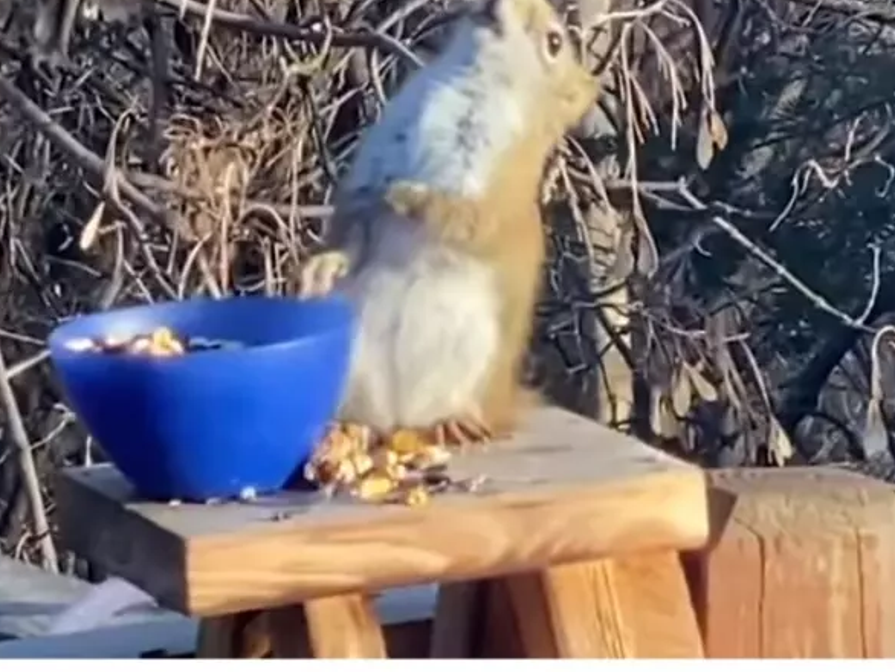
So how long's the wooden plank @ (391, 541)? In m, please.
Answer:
I'd guess 0.224 m.
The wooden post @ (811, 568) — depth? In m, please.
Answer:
That's 1.076 m.
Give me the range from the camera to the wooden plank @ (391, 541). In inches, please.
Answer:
Roughly 40.8 in from the viewpoint.
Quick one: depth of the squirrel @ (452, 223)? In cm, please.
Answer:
Around 110.0 cm.
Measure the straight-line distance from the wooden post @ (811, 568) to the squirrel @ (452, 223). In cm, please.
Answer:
It comes to 18.5 cm.
